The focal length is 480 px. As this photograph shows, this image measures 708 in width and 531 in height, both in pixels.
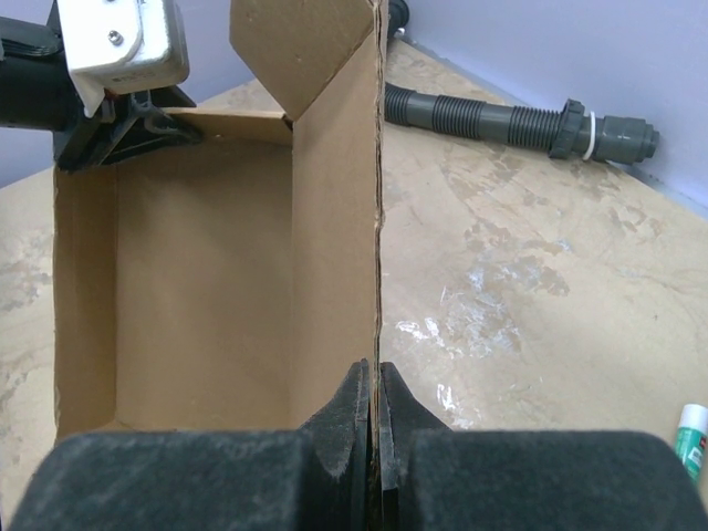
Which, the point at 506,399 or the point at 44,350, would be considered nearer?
the point at 506,399

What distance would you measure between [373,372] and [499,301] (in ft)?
1.203

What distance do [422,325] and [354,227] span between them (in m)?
0.293

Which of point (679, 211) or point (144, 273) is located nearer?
point (144, 273)

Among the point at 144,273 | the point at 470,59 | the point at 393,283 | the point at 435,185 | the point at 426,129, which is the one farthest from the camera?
the point at 470,59

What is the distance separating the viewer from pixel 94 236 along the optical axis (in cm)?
38.1

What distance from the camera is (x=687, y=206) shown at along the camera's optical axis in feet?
1.701

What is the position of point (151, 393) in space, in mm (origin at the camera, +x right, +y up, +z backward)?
(-166, -105, -399)

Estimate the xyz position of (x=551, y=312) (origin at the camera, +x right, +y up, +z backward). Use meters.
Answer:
(0.188, -0.045, -0.446)

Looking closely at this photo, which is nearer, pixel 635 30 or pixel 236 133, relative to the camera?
pixel 236 133

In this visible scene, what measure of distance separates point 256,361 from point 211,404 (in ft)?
0.171

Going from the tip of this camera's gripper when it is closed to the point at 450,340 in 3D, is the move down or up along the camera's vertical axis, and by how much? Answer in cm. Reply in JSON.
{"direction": "down", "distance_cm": 4.2}

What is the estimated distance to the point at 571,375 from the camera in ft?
1.326

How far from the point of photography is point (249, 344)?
0.386m

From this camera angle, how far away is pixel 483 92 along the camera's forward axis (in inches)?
27.23

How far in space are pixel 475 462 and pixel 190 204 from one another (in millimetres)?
382

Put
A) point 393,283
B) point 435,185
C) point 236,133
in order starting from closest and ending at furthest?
point 236,133, point 393,283, point 435,185

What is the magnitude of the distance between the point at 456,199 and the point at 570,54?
0.241m

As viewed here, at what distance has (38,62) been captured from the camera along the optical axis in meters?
0.259

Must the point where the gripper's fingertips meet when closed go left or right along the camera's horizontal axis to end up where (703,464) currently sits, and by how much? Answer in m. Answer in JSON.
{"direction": "right", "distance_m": 0.258}

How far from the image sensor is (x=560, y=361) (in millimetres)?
414

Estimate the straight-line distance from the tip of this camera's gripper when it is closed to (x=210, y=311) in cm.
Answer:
27.1

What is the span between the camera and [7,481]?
422 millimetres

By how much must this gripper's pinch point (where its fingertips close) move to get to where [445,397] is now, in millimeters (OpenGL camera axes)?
(73, -86, -262)

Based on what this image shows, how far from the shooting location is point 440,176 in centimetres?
58.7

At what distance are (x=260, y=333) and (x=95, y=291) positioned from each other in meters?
0.133

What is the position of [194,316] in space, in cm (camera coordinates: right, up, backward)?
(-12.8, -4.2, -39.3)
